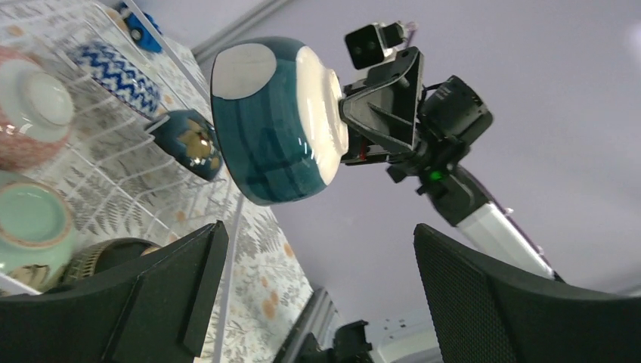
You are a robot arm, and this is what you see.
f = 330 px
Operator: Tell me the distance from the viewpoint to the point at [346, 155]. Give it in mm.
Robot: 318
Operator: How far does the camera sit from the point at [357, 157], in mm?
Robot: 312
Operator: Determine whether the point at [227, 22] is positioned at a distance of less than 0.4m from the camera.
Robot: no
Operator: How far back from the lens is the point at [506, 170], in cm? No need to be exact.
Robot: 77
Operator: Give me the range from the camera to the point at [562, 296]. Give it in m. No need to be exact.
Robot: 0.06
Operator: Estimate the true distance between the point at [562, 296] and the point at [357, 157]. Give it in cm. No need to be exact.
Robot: 25
